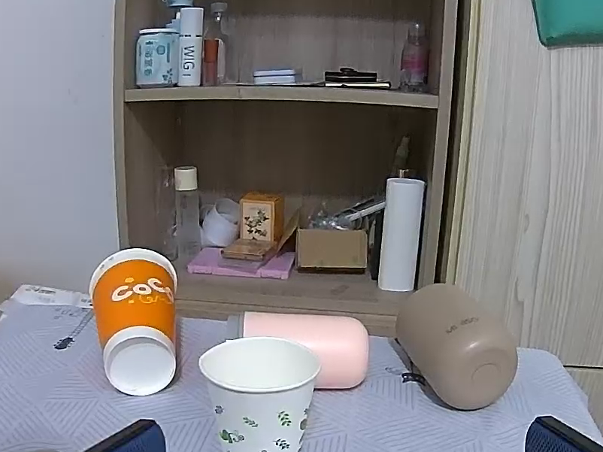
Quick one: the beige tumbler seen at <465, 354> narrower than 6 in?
Yes
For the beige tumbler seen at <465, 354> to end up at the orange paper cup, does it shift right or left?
Left
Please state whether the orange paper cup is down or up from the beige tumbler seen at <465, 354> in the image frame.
Up
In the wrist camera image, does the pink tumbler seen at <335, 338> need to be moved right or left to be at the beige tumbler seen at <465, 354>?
Right
